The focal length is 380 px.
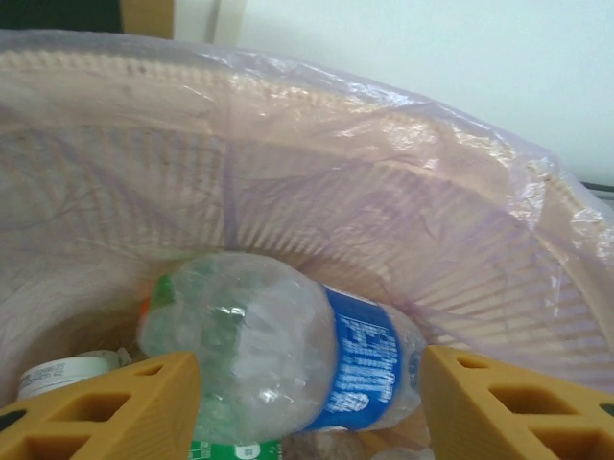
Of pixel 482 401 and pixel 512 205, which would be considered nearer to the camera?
pixel 482 401

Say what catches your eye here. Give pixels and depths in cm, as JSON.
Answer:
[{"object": "blue label", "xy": [363, 362], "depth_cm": 13.6}, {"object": "lined wall", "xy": [384, 192], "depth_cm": 12.9}]

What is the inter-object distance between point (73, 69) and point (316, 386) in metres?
0.11

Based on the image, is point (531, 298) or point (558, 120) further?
point (558, 120)

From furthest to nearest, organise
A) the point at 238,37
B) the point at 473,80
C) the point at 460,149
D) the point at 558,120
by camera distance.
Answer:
the point at 558,120 → the point at 473,80 → the point at 238,37 → the point at 460,149

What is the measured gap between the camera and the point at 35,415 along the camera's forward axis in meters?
0.06

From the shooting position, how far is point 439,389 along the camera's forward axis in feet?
0.26

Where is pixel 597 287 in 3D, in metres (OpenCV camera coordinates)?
(0.096, 0.019, 0.120)

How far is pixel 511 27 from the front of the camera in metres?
0.40

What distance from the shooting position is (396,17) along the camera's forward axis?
1.241 ft

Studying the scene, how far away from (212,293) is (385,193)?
0.07 m

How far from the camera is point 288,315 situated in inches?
4.93

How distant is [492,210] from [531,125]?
535 mm

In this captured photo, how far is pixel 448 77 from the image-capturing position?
456 mm

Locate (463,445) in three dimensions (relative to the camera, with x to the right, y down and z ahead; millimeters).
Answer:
(30, 41, 69)

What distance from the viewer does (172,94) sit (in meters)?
0.09

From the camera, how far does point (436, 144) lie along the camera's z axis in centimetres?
11.4

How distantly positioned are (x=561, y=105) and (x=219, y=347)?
60.1 cm
